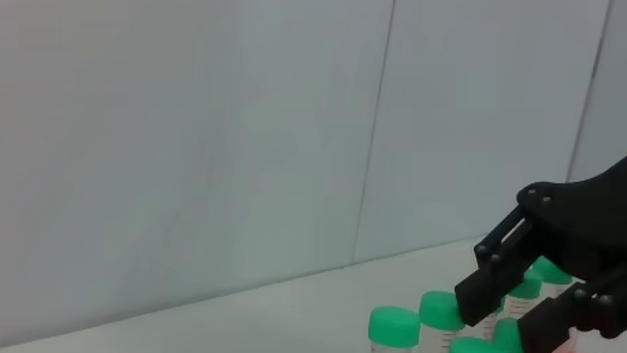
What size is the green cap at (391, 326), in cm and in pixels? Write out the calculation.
Real span ≈ 2.0 cm
Endpoints: (368, 324), (419, 329)
Span in pixels = √((419 − 368)² + (329 − 324)²) = 51 px
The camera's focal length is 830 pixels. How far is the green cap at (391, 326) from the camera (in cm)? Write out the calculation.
Distance = focal length × real span ÷ span in pixels = 830 × 2.0 ÷ 51 = 32.5 cm
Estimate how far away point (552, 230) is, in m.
0.342
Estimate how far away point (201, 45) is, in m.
0.554
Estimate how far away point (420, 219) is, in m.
0.810
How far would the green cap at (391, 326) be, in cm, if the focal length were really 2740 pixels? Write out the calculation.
Distance = focal length × real span ÷ span in pixels = 2740 × 2.0 ÷ 51 = 107.5 cm
